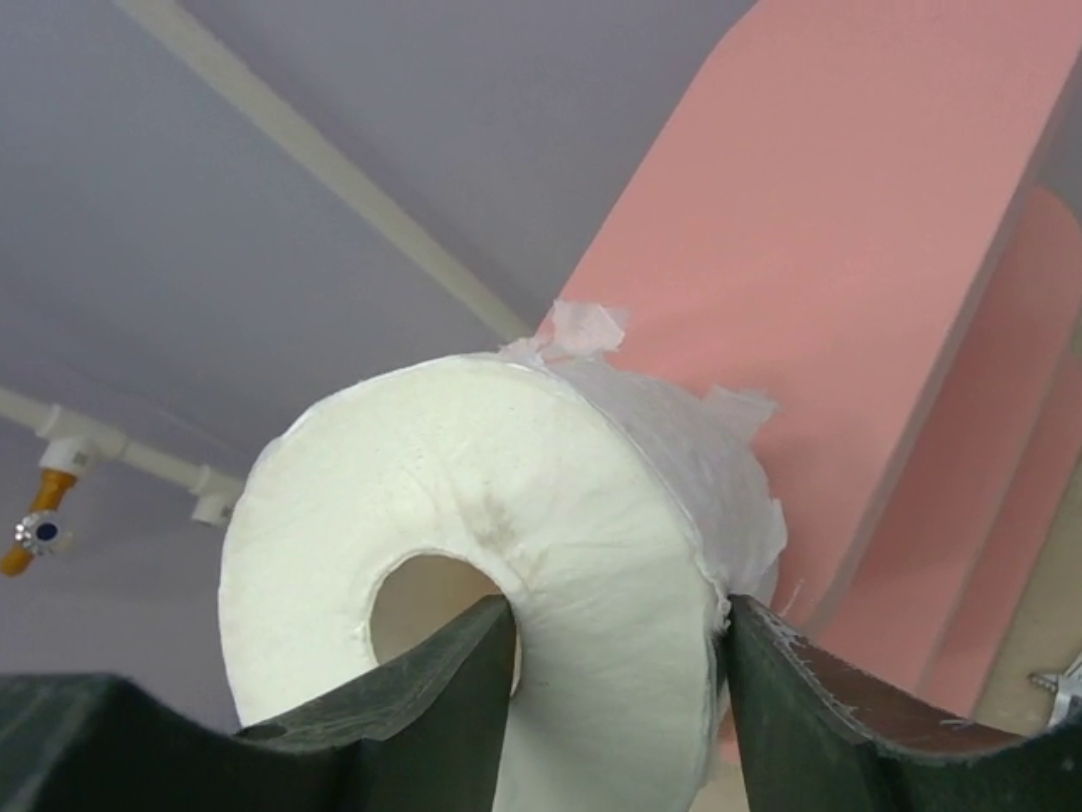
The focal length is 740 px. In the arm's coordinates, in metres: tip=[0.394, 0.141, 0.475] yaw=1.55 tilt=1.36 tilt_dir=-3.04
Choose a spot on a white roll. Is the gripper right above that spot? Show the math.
White roll: pixel (524, 474)
Where the gripper would land: (618, 598)
Gap right in the picture ≈ -0.001 m
Gap up in the picture ≈ 0.014 m
Picture right, in the arm's axes = (cos(yaw), sin(yaw)) = (cos(1.55), sin(1.55)) = (0.021, 1.000)
Picture up, in the arm's axes = (-sin(yaw), cos(yaw)) = (-1.000, 0.021)
Move = gap right · picture right + gap up · picture up = -0.001 · (0.021, 1.000) + 0.014 · (-1.000, 0.021) = (-0.014, -0.001) m
New position = tip + move = (0.394, 0.141) + (-0.014, -0.001) = (0.380, 0.140) m
Distance to move = √((-0.014)² + (-0.001)²) = 0.014 m
Lined up (within 0.02 m)? 0.014 < 0.02, so yes
